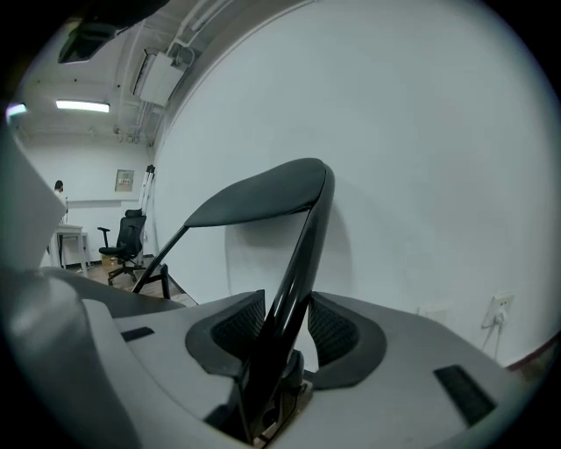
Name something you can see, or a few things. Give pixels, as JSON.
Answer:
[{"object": "white wall", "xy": [422, 174]}, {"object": "office chair", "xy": [122, 236]}, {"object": "thin black frame tube", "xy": [301, 255]}, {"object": "black chair panel", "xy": [259, 197]}]

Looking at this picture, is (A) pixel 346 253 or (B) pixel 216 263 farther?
(B) pixel 216 263

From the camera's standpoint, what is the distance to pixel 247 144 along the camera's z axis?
382mm

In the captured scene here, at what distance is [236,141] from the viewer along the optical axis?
41.2cm

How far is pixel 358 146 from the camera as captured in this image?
0.754 ft

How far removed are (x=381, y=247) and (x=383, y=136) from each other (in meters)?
0.227

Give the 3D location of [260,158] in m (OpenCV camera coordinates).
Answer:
(-0.064, -0.190, 0.358)

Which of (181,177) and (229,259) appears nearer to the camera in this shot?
(229,259)

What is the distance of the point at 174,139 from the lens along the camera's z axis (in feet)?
2.920

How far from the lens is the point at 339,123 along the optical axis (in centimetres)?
23.8

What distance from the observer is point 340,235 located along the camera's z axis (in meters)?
0.276

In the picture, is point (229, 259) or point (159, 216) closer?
point (229, 259)

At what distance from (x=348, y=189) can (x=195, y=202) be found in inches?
27.06

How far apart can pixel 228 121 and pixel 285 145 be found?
0.338m

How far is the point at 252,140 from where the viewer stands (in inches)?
14.55

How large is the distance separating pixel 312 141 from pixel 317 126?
0.040m

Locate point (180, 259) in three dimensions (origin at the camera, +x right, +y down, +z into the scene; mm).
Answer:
(-742, 254, 800)

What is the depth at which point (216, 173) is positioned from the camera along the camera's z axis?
481 millimetres
